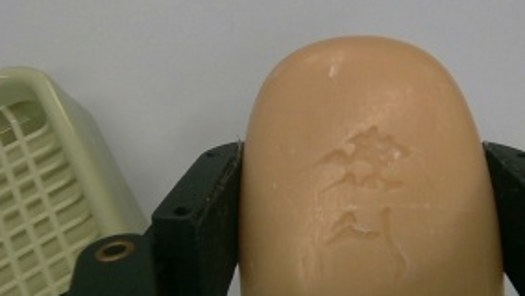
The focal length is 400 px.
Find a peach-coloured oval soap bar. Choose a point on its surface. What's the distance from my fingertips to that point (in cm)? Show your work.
Where the fingertips would meet: pixel (354, 174), depth ≈ 11.4 cm
Peach-coloured oval soap bar: pixel (370, 241), depth ≈ 7.1 cm
Forward = object depth - fingertip depth = 7.1 - 11.4 = -4.3 cm
Right of the fingertips ≈ -0.1 cm
Down from the fingertips ≈ 0.9 cm
Total distance = sqrt(forward^2 + right^2 + down^2) = sqrt((-4.3)^2 + (-0.1)^2 + 0.9^2) = 4.4 cm
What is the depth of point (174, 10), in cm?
22.9
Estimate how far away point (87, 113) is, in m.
0.192
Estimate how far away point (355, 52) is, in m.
0.087
